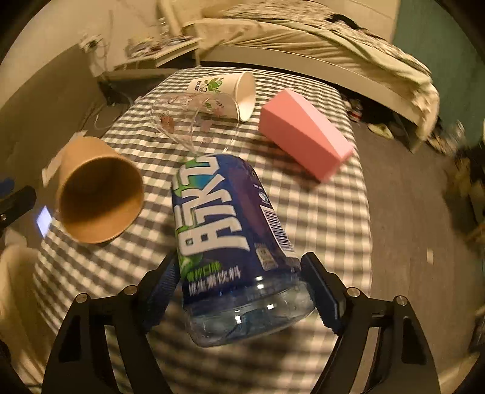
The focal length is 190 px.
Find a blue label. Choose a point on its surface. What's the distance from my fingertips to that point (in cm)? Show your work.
Where the fingertips would meet: pixel (243, 254), depth: about 12.9 cm
Blue label: pixel (233, 242), depth: about 8.7 cm
Forward = object depth - fingertip depth = 8.7 - 12.9 = -4.2 cm
Right of the fingertips: about -0.5 cm
Down from the fingertips: about -1.8 cm
Total distance = sqrt(forward^2 + right^2 + down^2) = sqrt((-4.2)^2 + (-0.5)^2 + (-1.8)^2) = 4.6 cm
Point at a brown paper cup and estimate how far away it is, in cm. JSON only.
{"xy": [100, 192], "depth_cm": 18.0}
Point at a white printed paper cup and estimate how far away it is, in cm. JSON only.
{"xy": [239, 85], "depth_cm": 19.6}
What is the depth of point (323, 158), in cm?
16.3
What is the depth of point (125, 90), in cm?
64.8
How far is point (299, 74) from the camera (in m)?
1.096
